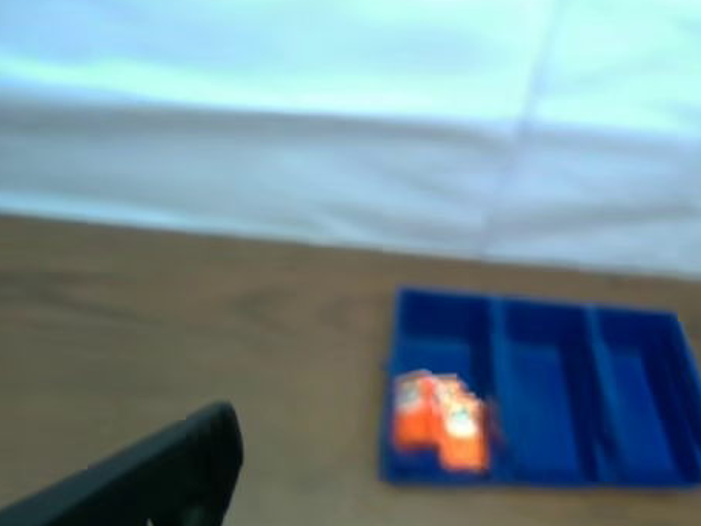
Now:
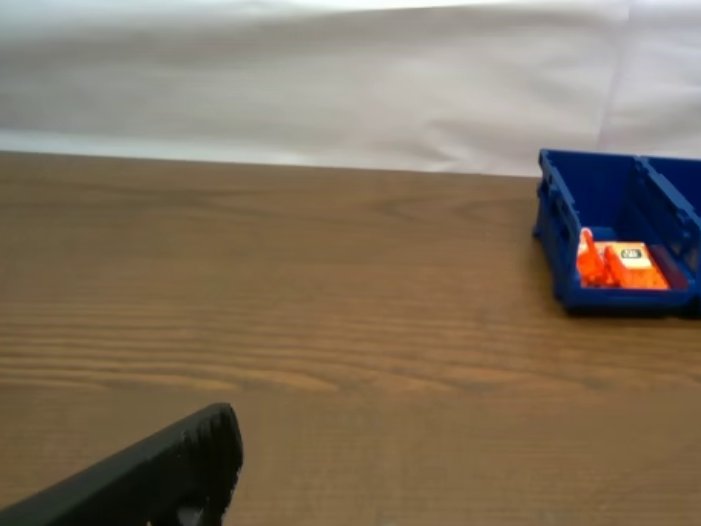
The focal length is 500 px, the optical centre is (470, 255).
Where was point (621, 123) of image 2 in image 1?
[509, 219]
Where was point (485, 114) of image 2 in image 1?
[370, 202]
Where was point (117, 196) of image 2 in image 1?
out of view
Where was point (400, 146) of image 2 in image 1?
[286, 220]
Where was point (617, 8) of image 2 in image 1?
[507, 129]
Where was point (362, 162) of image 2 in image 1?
[247, 229]
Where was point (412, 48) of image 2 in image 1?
[290, 143]
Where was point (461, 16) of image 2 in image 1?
[340, 120]
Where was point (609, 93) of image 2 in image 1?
[497, 195]
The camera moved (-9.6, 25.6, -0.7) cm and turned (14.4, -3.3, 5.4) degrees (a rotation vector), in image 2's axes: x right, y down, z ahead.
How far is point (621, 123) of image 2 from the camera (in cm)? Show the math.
Match in image 1: (509, 219)
Lens distortion: small
Without the rotation = (509, 219) rotated by (-14.4, 3.3, -5.4) degrees = (541, 341)
Shift in y = 341 − 123 = 218 px
Pixels from centre = 341 − 255 = 86 px
Depth = (focal length × move down − pixels from centre × move ahead) ÷ shift = (500 × 25.6 − 86 × (-0.7)) ÷ 218 = (12800 − (-60.2)) ÷ 218 = 12860.2 ÷ 218 = 59.0 cm
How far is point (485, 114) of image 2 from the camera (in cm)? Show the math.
Match in image 1: (370, 202)
Lens distortion: small
Without the rotation = (370, 202) rotated by (-14.4, 3.3, -5.4) degrees = (401, 336)
Shift in y = 336 − 114 = 222 px
Pixels from centre = 336 − 255 = 81 px
Depth = (focal length × move down − pixels from centre × move ahead) ÷ shift = (500 × 25.6 − 81 × (-0.7)) ÷ 222 = (12800 − (-56.7)) ÷ 222 = 12856.7 ÷ 222 = 57.9 cm
